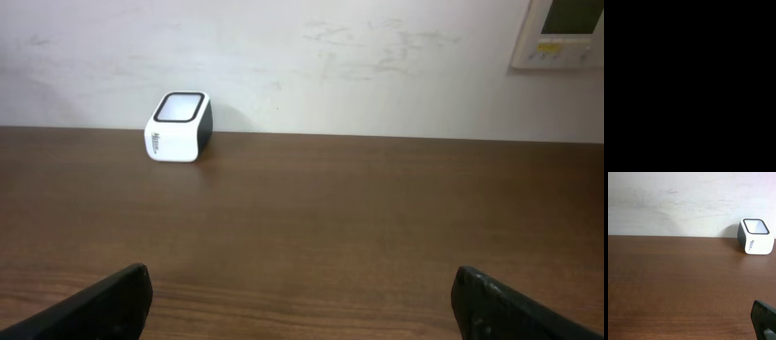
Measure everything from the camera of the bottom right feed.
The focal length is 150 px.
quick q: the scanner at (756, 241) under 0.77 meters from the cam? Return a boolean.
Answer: True
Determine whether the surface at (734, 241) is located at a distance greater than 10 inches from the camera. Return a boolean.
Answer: True
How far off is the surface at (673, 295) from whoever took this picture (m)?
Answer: 0.338 meters
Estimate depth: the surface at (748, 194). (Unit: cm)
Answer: 56.3 centimeters
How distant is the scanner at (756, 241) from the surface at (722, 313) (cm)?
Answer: 29.2 centimeters
